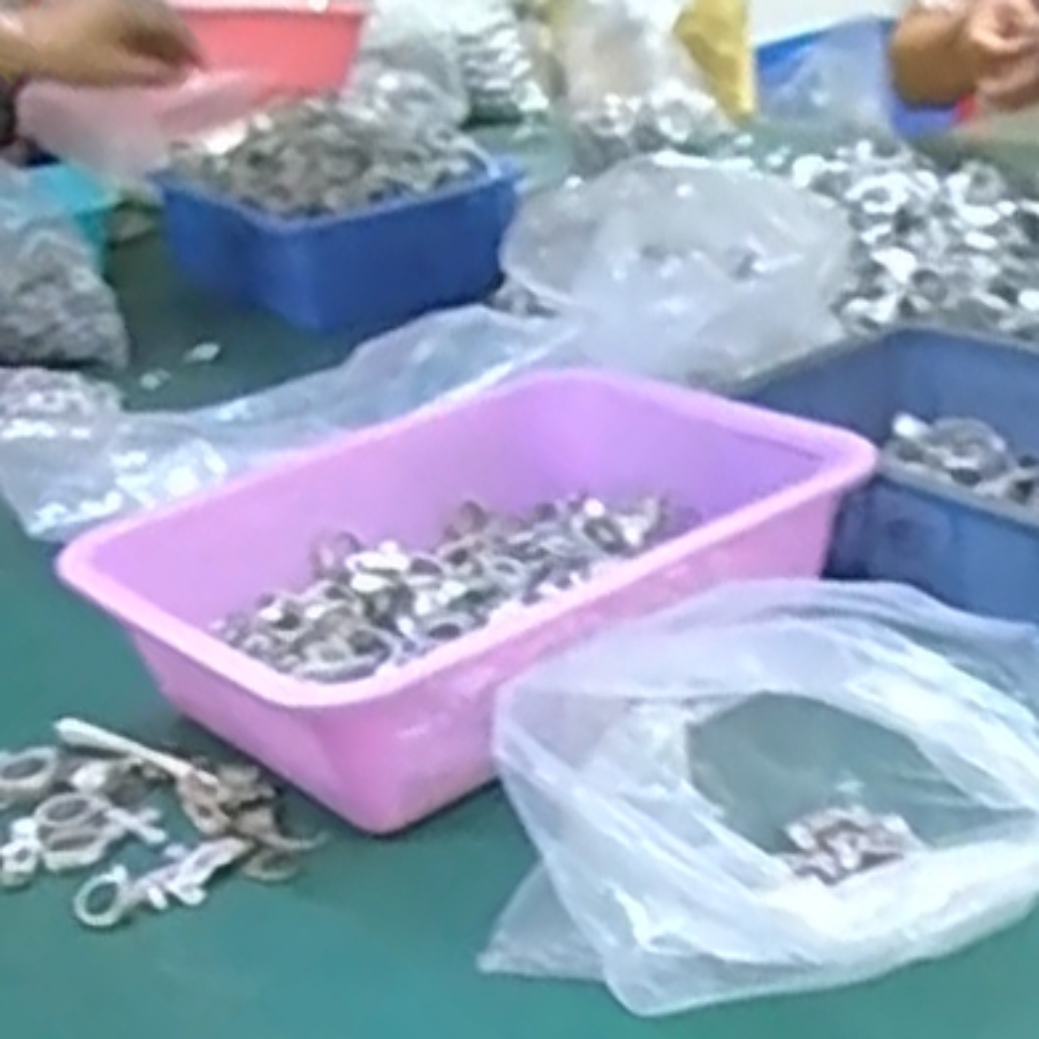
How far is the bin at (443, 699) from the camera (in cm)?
75.1
